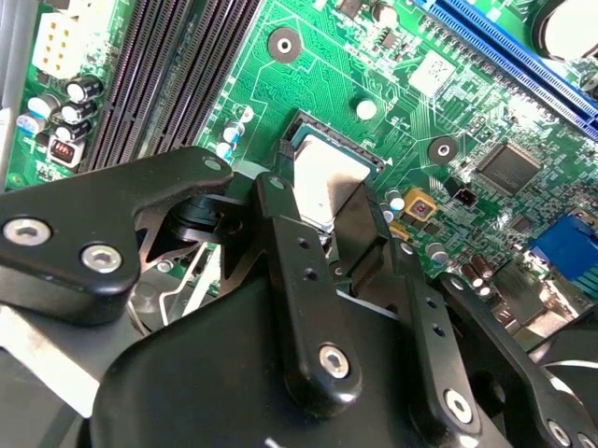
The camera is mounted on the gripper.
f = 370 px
Question: What's the distance between the spot at (596,112) and the spot at (407,130), in mm? Just the number.
Answer: 65

Question: If I drew a straight line from the spot at (369,128) to the spot at (438,93), how long would it be, in mm? Just the number.
Answer: 28

Question: Of the spot at (234,261) and the spot at (377,183), which one is farther from the camera?
Answer: spot at (377,183)

Question: If I'm looking through this camera, how far away is the spot at (407,130), in mm? Just the number.
Answer: 147

